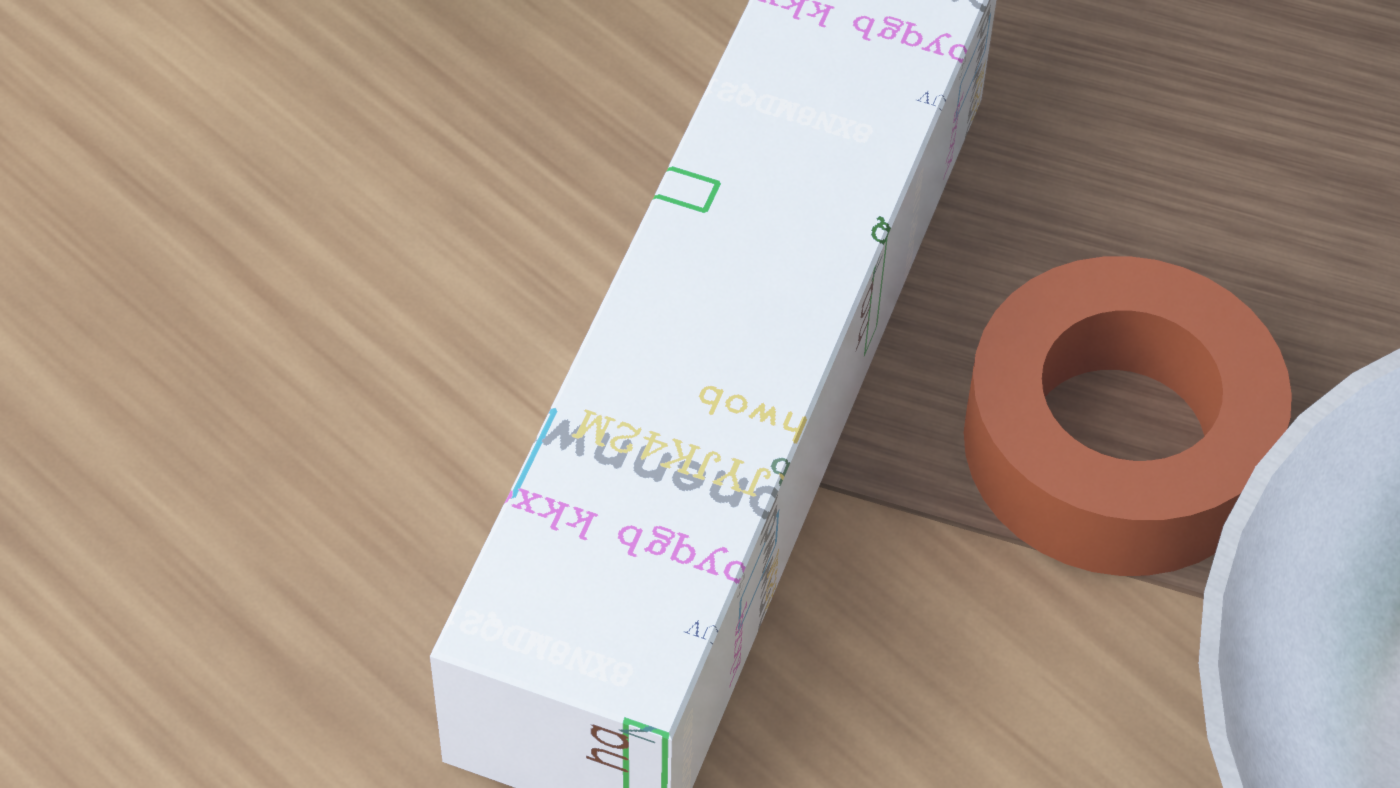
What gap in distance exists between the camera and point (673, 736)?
1.533ft

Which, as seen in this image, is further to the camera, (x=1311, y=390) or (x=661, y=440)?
(x=1311, y=390)

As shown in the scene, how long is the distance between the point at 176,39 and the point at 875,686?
0.197 metres

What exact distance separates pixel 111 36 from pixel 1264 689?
263 millimetres

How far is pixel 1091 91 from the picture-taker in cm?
58.9

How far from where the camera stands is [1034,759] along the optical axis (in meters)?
0.510

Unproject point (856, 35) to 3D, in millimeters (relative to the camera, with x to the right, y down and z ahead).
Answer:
(29, -65, 546)

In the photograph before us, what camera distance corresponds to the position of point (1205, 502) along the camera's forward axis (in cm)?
51.5

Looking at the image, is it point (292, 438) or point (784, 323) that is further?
point (292, 438)

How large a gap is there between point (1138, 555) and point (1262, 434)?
3.0 centimetres

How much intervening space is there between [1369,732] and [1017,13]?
17.1 centimetres

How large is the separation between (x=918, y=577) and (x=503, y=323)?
9.3 centimetres

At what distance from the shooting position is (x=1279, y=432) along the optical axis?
0.523m

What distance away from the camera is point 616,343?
1.663 feet

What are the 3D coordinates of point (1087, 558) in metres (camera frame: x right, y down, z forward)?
(0.068, 0.029, 0.525)

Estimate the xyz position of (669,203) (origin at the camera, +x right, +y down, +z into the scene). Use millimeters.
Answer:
(-5, -33, 524)

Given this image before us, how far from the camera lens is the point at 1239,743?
47.3cm

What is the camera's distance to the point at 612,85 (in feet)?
1.936

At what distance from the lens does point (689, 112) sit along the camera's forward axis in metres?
0.587
